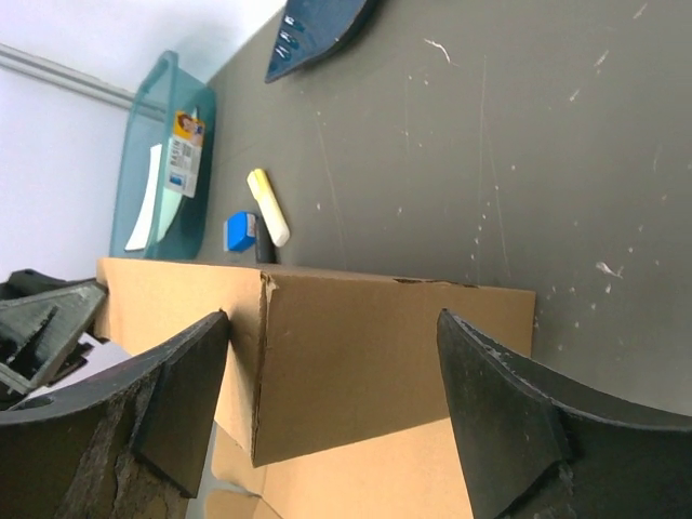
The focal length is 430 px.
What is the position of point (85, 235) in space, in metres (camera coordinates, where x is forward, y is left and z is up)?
(0.782, 0.484, 0.052)

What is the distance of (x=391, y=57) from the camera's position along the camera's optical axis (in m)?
0.378

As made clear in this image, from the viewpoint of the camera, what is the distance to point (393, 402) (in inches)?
6.61

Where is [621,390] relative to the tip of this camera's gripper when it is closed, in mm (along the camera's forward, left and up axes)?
(60, -141, -44)

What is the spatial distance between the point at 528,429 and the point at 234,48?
0.731 meters

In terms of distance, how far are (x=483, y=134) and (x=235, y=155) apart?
40.7cm

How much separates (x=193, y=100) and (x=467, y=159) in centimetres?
51.0

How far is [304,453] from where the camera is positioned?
14.1cm

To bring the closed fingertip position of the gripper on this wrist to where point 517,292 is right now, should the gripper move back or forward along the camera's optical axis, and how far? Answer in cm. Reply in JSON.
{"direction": "forward", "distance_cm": 8.4}

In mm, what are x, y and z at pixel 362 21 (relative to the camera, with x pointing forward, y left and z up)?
(403, -16, 232)

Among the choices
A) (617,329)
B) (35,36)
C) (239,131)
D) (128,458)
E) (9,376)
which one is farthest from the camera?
(35,36)

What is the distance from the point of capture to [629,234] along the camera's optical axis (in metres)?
0.217

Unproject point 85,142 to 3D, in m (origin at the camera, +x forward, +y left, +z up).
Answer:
(0.797, 0.494, 0.230)

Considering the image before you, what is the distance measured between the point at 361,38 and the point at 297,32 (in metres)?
0.103

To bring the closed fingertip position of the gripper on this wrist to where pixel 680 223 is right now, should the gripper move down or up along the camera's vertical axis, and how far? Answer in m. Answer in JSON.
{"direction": "up", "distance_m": 0.039}

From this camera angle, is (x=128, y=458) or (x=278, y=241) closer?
(x=128, y=458)

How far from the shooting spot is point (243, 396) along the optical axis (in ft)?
0.441

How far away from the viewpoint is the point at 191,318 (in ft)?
0.577

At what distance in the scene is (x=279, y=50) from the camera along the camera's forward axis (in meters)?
0.488

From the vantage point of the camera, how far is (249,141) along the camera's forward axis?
0.577 metres

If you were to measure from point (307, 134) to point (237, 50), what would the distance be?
1.066 ft

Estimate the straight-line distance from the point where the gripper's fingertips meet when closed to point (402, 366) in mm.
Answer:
40

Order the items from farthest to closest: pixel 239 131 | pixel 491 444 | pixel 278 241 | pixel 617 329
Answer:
pixel 239 131 → pixel 278 241 → pixel 617 329 → pixel 491 444

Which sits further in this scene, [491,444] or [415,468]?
[415,468]

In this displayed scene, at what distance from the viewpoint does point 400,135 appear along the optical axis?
356 mm

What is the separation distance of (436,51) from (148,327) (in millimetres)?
294

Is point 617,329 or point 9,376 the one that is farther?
point 9,376
